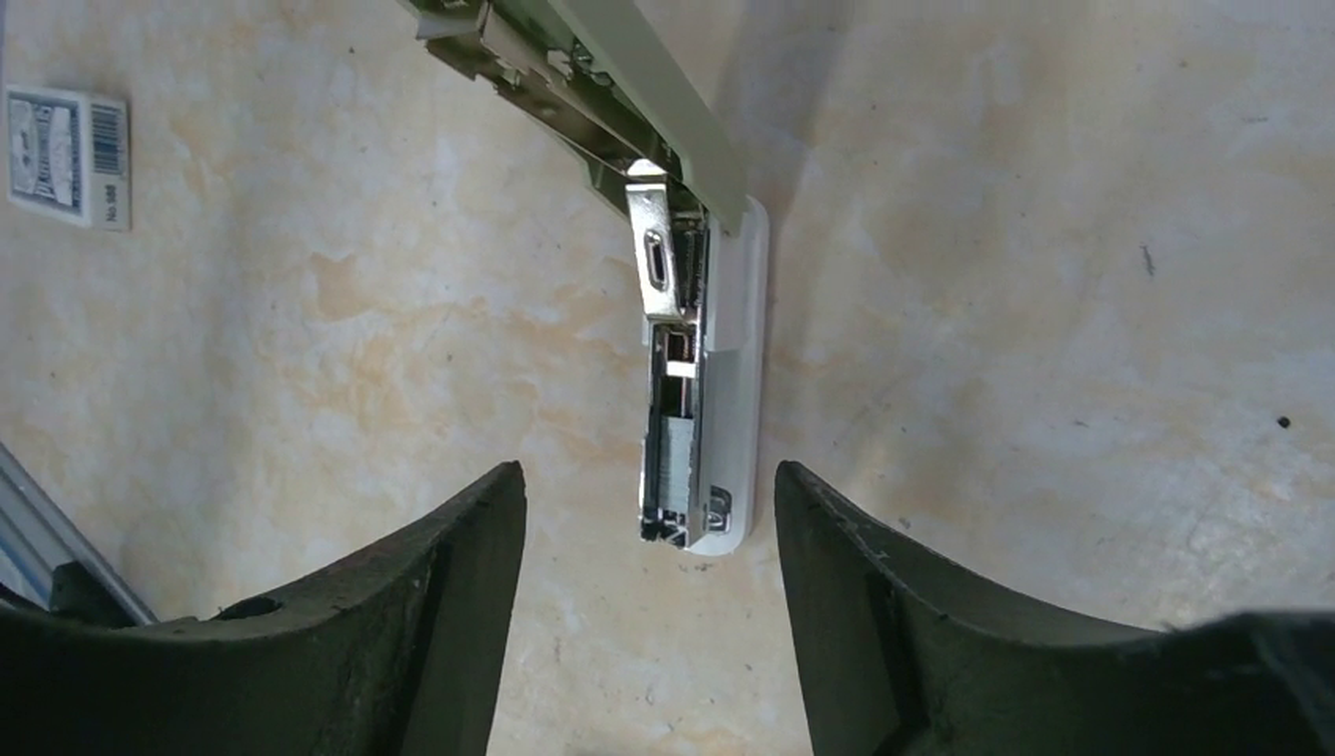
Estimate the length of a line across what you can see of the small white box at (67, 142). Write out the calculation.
Actual size ≈ 6.4 cm
Endpoints: (66, 92), (69, 222)
Size in the image = √((69 - 66)² + (222 - 92)²) = 130 px
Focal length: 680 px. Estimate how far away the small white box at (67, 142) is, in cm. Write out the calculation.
Distance = focal length · actual size / size in the image = 680 · 6.4 / 130 = 33.5 cm
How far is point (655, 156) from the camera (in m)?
0.146
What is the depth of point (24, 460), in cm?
45.1
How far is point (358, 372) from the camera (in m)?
0.282
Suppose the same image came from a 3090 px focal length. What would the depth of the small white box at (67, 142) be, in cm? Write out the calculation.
Distance = focal length · actual size / size in the image = 3090 · 6.4 / 130 = 152.1 cm
